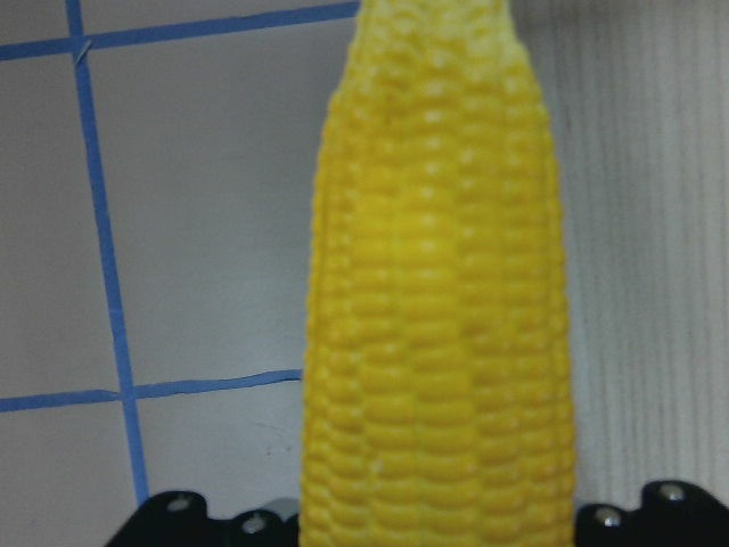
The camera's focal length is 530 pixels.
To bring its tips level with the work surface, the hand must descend 213 millimetres.
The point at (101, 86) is 0 millimetres above the work surface.
